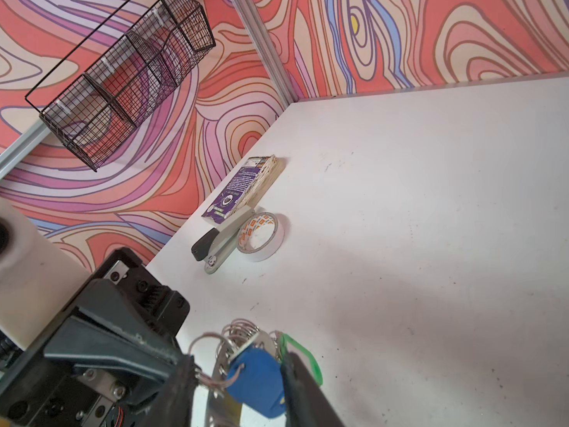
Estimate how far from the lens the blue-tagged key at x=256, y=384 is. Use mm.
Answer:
approximately 108 millimetres
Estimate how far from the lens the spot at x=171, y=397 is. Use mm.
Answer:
approximately 66 millimetres
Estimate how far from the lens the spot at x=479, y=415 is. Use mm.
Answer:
approximately 244 millimetres
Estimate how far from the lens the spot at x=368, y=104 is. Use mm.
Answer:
approximately 615 millimetres
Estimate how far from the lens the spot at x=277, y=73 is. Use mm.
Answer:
approximately 796 millimetres
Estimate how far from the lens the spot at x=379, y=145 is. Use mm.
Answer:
approximately 515 millimetres
